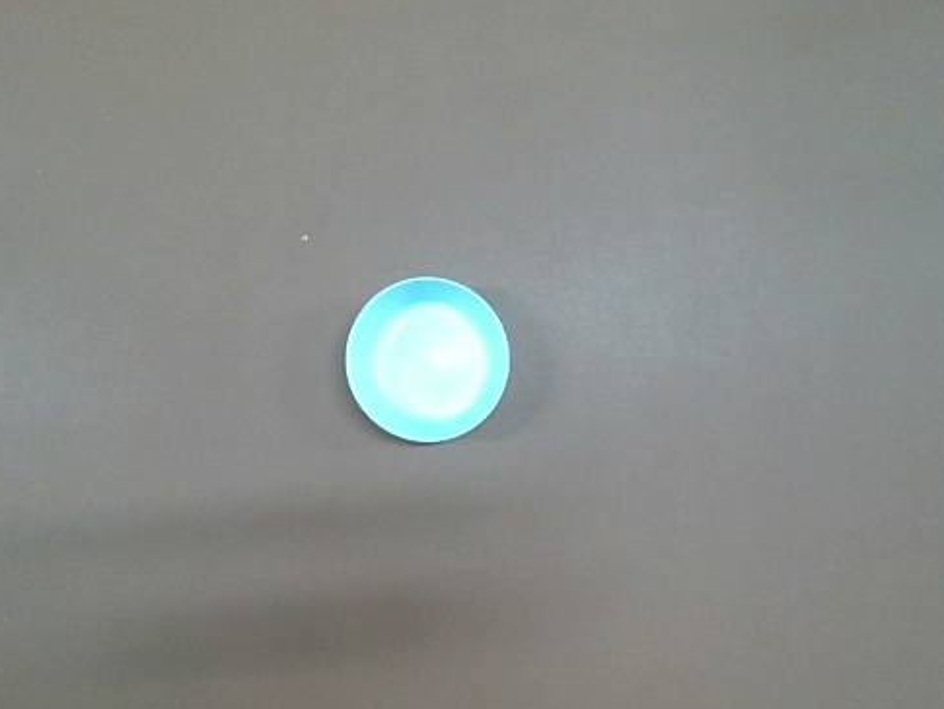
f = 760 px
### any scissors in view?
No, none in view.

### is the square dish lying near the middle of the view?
It's round, not square.

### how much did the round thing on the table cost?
Can't tell its price from a photo.

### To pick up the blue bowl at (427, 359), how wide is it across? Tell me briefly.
Approximately 12.3 centimetres.

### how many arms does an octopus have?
Eight.

